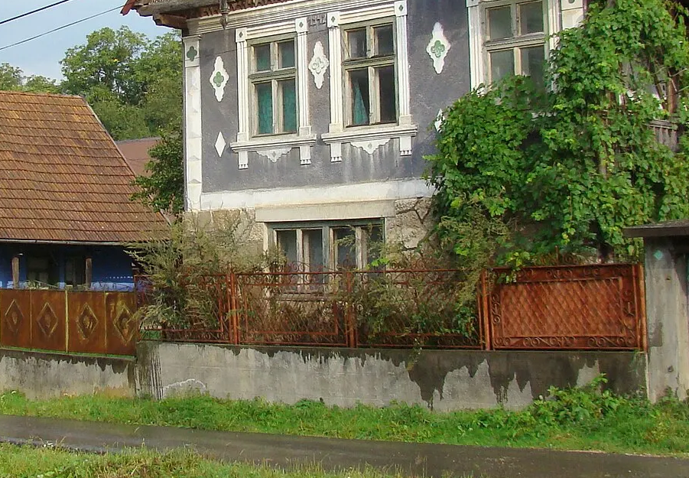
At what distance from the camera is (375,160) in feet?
66.8

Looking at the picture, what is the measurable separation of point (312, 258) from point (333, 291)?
2771 millimetres

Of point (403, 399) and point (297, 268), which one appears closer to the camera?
point (403, 399)

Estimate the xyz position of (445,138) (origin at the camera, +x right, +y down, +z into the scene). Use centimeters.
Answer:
(142, -143, 1895)

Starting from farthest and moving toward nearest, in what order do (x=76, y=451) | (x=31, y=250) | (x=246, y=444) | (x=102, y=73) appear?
1. (x=102, y=73)
2. (x=31, y=250)
3. (x=246, y=444)
4. (x=76, y=451)

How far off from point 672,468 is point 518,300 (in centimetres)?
427

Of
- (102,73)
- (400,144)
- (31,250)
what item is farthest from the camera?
(102,73)

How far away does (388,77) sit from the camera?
20.6m

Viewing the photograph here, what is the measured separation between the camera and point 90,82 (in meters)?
74.9

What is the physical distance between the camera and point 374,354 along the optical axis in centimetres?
1772

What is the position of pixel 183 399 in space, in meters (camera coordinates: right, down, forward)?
(-2.36, 2.35, 19.34)

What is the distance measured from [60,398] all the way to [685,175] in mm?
10060

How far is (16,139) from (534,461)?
23.3m

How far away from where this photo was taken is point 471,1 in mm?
19470

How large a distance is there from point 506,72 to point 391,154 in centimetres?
217

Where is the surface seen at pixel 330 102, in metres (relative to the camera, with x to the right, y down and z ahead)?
(-0.22, -2.17, 21.02)

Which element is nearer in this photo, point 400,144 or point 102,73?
point 400,144

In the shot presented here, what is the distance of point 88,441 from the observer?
15.9 meters

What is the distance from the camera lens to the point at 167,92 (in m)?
69.5

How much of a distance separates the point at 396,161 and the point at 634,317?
5.31 meters

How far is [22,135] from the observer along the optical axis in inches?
1348

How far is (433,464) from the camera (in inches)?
532

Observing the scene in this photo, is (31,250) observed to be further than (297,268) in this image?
Yes
